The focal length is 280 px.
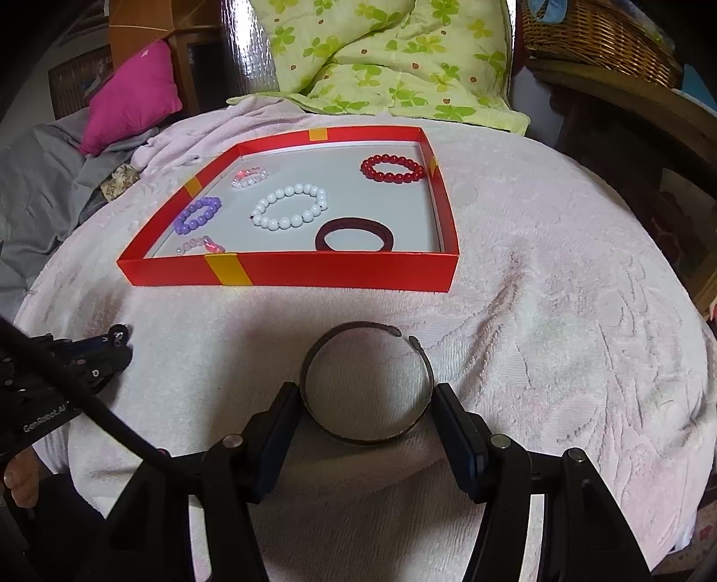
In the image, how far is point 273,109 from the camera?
45.7 cm

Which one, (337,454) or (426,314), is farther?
(426,314)

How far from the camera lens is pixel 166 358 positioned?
0.141 m

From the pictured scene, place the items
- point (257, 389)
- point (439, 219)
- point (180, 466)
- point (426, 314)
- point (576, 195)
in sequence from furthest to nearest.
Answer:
point (576, 195) > point (439, 219) > point (426, 314) > point (257, 389) > point (180, 466)

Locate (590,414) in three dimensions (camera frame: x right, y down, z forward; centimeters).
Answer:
(12.6, 5.5, 10.7)

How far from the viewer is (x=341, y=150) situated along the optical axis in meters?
0.301

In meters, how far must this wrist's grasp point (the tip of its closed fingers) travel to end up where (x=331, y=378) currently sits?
0.018

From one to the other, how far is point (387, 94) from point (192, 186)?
579 mm

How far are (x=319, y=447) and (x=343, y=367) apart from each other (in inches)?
1.61

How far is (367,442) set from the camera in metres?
0.111

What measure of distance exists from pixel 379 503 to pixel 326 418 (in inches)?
1.80

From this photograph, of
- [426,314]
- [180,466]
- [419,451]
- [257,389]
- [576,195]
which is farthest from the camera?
[576,195]

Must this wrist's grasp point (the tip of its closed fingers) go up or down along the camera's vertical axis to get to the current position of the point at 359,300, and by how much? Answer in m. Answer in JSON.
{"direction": "up", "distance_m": 0.045}

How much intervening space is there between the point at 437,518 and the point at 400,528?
0.053ft

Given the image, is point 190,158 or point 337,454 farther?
point 190,158

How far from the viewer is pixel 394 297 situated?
15.9cm

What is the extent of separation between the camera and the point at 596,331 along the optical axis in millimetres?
140

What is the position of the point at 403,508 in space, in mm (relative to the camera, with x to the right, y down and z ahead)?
(16, 80, 94)

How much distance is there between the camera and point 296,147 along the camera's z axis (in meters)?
0.320

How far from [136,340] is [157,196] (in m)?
0.292

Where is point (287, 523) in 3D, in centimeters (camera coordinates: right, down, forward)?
(-3.3, 8.9, 9.1)

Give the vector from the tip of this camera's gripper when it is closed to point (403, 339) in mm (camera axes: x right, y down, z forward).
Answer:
(19, -24, 14)

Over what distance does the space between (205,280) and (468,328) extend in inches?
6.73

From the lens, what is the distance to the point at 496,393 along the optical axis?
121 mm

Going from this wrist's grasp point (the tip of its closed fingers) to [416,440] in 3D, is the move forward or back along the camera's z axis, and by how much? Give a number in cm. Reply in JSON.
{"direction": "back", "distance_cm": 1.9}

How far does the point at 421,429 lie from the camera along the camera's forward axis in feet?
0.372

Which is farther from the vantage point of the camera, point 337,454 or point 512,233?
point 512,233
